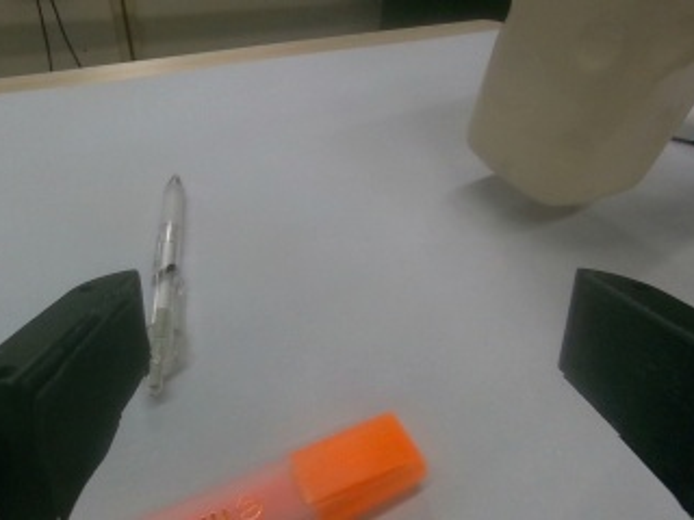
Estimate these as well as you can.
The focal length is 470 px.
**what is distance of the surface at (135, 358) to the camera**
~8.3 centimeters

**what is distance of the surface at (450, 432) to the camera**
~17.8 centimeters

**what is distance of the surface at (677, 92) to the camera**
~22.5 centimeters

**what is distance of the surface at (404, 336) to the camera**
~20.9 centimeters

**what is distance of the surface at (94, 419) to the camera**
~6.9 centimeters

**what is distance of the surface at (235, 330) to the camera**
~20.0 centimeters

